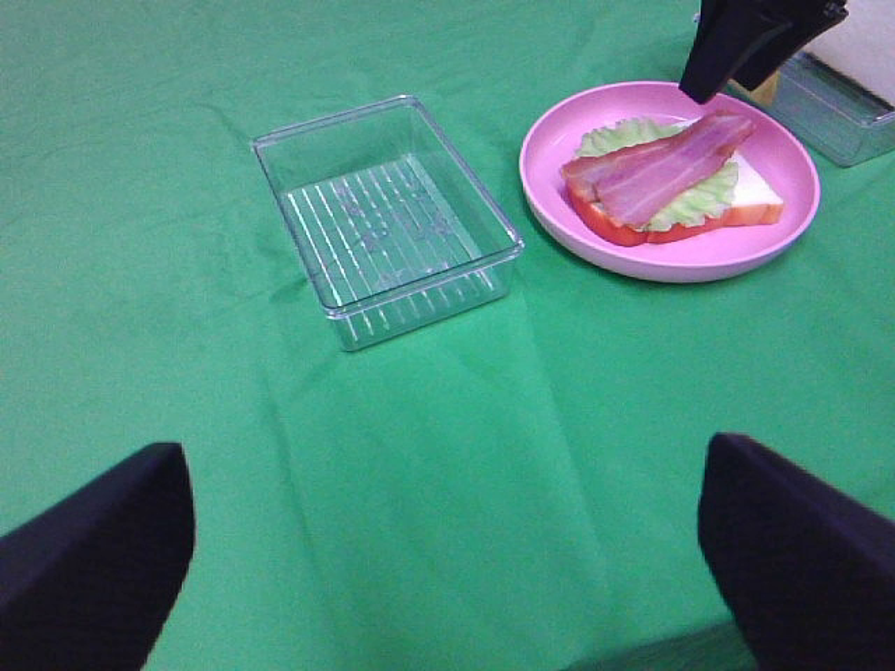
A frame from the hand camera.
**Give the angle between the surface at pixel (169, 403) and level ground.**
0°

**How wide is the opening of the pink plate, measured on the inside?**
0.198 metres

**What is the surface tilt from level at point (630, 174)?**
1°

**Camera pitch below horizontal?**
52°

